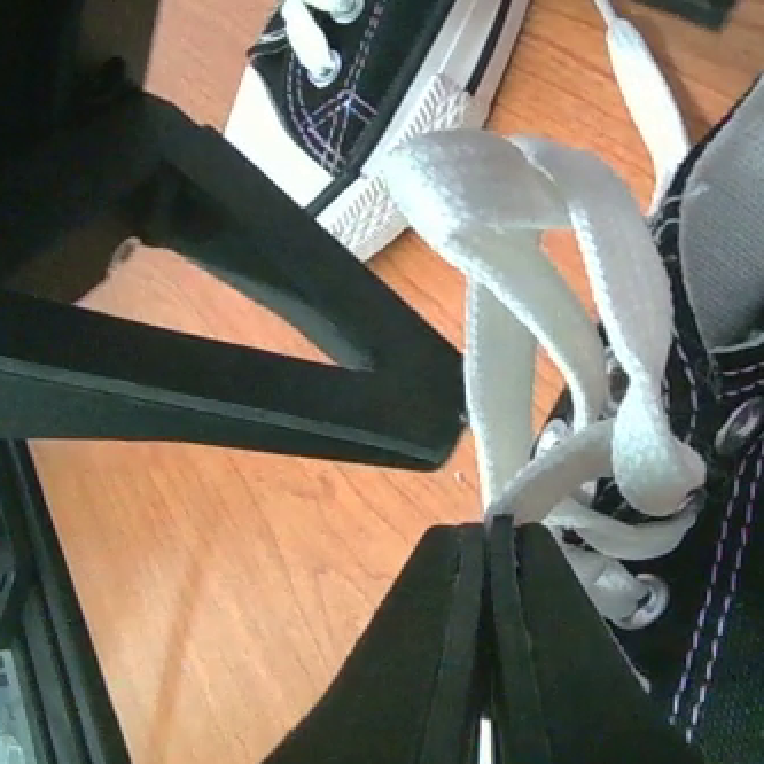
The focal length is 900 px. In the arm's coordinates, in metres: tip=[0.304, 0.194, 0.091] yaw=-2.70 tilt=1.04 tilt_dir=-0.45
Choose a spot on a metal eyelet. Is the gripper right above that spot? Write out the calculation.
Metal eyelet: at (655, 602)
Spot straight below the gripper: (690, 561)
Offset right in the picture ≈ -0.014 m
Offset up in the picture ≈ -0.007 m
Picture right, in the arm's axes = (cos(yaw), sin(yaw)) = (cos(-2.70), sin(-2.70)) = (-0.904, -0.427)
Picture up, in the arm's axes = (-sin(yaw), cos(yaw)) = (0.427, -0.904)
Move = offset right × picture right + offset up × picture up = -0.014 × (-0.904, -0.427) + (-0.007) × (0.427, -0.904) = (0.010, 0.012) m
New position = tip + move = (0.304, 0.194) + (0.010, 0.012) = (0.314, 0.206) m
Length of the move = √(0.010² + 0.012²) = 0.016 m
Lined up (within 0.02 m)? 0.016 < 0.02, so yes
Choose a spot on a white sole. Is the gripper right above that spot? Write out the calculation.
White sole: at (441, 102)
Spot straight below the gripper: (690, 561)
Offset right in the picture ≈ -0.084 m
Offset up in the picture ≈ 0.104 m
Picture right, in the arm's axes = (cos(yaw), sin(yaw)) = (cos(-2.70), sin(-2.70)) = (-0.904, -0.427)
Picture up, in the arm's axes = (-sin(yaw), cos(yaw)) = (0.427, -0.904)
Move = offset right × picture right + offset up × picture up = -0.084 × (-0.904, -0.427) + 0.104 × (0.427, -0.904) = (0.120, -0.058) m
New position = tip + move = (0.304, 0.194) + (0.120, -0.058) = (0.424, 0.136) m
Length of the move = √(0.120² + (-0.058)²) = 0.133 m
Lined up (within 0.02 m)? 0.133 ≥ 0.02, so no
